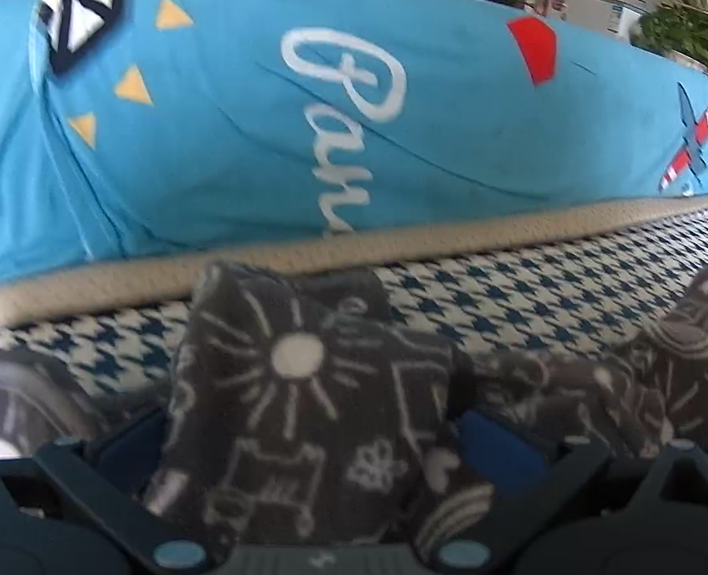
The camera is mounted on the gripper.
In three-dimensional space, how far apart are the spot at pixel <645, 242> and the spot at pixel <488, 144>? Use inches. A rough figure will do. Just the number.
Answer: 7
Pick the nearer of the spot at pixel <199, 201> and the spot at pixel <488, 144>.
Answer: spot at pixel <199, 201>
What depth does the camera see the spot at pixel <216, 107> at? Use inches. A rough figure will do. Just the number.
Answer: 9
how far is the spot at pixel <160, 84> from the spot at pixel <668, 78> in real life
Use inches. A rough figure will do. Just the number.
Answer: 21
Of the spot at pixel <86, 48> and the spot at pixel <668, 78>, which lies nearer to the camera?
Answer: spot at pixel <86, 48>
